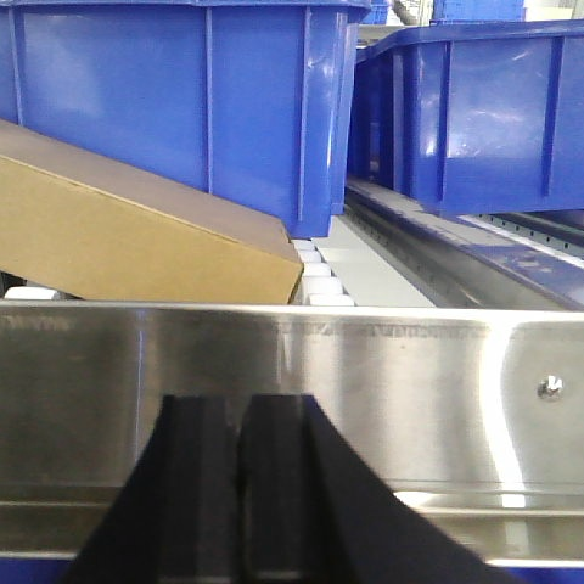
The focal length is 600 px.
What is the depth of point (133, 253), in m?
0.290
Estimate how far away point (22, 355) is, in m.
0.207
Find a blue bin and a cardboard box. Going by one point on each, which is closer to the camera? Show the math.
Blue bin: pixel (482, 118), depth ≈ 56.8 cm
Cardboard box: pixel (46, 212), depth ≈ 29.0 cm
Comparison: 29.0 < 56.8
Answer: cardboard box
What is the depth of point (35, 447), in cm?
21.2
